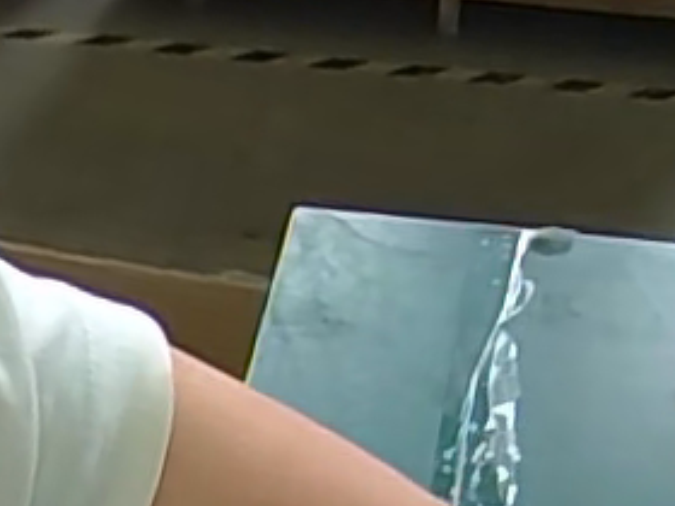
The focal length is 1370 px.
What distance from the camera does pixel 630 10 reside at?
2573 mm

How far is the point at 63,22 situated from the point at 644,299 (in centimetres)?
214.6

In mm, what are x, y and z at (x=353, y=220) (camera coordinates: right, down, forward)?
(7, -15, 627)

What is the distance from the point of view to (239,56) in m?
2.578

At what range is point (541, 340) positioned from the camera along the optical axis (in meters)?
0.559

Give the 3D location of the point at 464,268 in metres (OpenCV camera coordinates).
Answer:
(0.055, 0.007, 0.595)

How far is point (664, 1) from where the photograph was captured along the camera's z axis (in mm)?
2562

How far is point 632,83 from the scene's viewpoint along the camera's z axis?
8.310 feet

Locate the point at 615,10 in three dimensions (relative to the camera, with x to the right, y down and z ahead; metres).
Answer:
(0.517, -0.448, 2.569)

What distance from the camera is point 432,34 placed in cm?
261.6

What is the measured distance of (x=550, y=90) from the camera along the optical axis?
2539 mm

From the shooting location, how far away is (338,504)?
26.6cm

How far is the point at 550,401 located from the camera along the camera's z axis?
0.526m

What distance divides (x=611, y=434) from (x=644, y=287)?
0.097 m
